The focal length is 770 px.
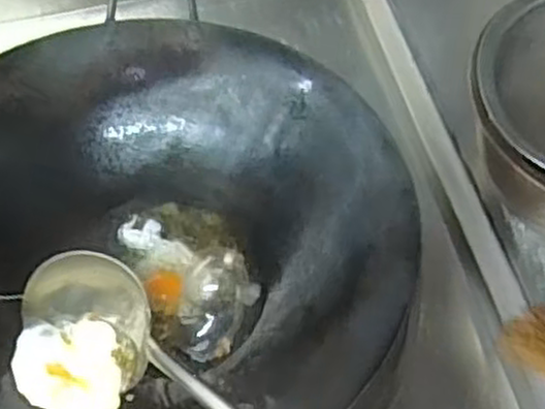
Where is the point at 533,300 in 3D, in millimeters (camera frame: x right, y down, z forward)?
(264, 97, 785)

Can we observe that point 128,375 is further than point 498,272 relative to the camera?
No

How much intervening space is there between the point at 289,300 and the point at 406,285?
0.487 feet

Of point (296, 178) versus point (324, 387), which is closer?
point (324, 387)

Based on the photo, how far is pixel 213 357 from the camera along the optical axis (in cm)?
74.8

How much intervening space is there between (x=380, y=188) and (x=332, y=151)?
7.7 centimetres

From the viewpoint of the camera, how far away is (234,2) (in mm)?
1089

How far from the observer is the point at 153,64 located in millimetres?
841

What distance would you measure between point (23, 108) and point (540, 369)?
1.894ft

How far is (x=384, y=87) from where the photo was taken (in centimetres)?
97.9

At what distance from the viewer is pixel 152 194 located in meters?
0.857

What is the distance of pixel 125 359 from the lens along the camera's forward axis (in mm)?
719

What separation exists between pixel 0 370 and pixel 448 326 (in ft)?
1.516

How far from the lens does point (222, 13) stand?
1.079 m

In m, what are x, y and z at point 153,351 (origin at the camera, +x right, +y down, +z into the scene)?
(-0.100, 0.123, 0.651)

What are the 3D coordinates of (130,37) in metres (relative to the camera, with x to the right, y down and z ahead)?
(-0.152, -0.179, 0.829)

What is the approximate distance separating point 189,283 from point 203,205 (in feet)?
0.397

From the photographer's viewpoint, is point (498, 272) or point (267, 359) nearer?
point (267, 359)

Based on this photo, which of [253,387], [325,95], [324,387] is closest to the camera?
[324,387]

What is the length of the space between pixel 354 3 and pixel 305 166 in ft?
1.137

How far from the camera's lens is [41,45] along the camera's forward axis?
2.655ft

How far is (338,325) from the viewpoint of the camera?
0.697 m

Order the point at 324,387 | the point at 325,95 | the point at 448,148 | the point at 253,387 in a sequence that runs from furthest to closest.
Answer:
the point at 448,148
the point at 325,95
the point at 253,387
the point at 324,387
